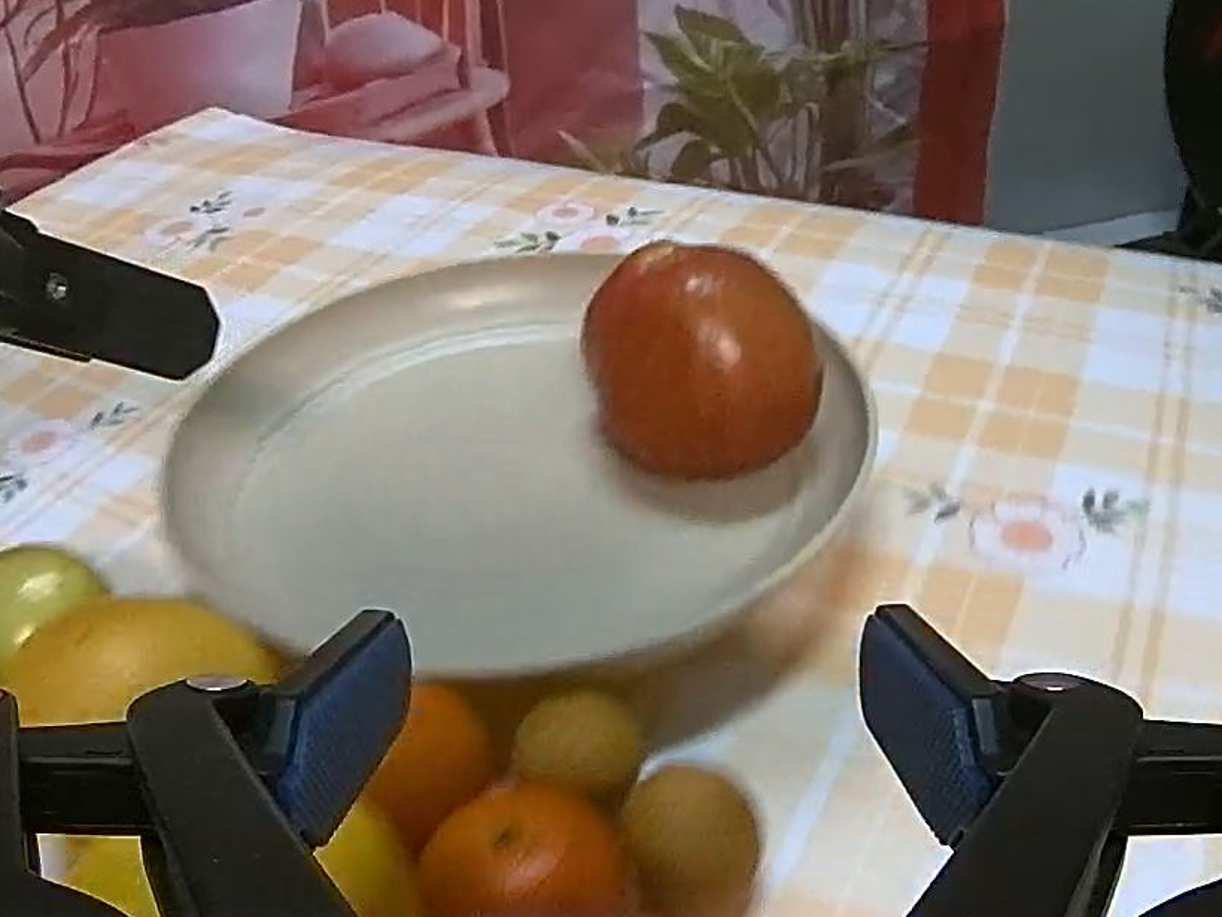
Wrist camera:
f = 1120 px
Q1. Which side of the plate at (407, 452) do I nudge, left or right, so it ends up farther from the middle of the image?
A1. right

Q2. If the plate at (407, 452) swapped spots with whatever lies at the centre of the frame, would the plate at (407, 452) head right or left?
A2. right

